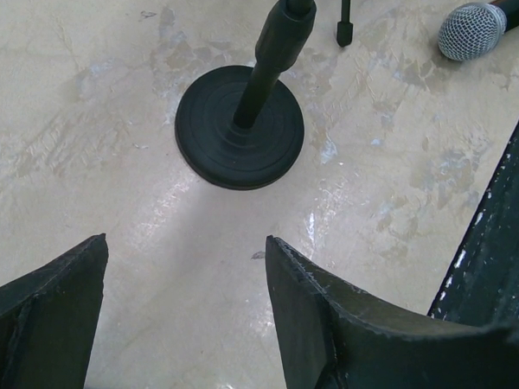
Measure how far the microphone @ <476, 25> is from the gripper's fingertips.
Distance is 347 millimetres.

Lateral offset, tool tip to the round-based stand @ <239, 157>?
About 36 millimetres to the right, I think.

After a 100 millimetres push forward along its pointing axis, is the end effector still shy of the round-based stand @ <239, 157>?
yes

